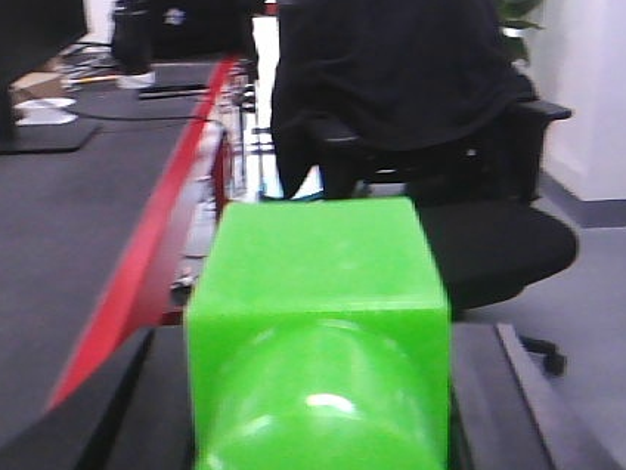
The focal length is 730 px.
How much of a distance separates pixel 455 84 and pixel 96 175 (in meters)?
1.023

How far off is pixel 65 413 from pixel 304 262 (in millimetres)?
34

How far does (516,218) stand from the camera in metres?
1.758

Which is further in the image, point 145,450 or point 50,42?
point 50,42

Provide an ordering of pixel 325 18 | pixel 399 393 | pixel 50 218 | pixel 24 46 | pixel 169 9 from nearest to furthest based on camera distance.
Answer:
pixel 399 393, pixel 50 218, pixel 24 46, pixel 325 18, pixel 169 9

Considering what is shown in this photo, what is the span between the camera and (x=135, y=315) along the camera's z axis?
75.9cm

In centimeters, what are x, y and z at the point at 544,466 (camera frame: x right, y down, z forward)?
(2.5, 2.5, 8.2)

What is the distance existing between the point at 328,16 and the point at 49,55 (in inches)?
27.80

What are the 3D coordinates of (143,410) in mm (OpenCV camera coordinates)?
(-22, 22, 97)

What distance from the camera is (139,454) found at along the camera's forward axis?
3.56 inches

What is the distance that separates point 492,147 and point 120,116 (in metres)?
0.942

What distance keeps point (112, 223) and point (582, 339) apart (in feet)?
4.990

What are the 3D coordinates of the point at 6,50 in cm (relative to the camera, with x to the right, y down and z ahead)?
(-45.2, -27.1, 106.2)

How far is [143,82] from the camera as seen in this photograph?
1702 millimetres

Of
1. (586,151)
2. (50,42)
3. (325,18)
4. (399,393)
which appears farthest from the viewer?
(586,151)

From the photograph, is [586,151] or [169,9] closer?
[169,9]

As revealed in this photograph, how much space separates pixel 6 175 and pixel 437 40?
1.100 metres

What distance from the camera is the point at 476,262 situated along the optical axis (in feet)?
5.101

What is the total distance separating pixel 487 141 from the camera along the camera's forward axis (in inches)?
73.12

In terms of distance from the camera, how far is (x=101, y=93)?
1.639 m

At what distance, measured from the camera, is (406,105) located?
5.881 ft

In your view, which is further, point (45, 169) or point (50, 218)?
point (45, 169)

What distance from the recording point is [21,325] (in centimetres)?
72.1
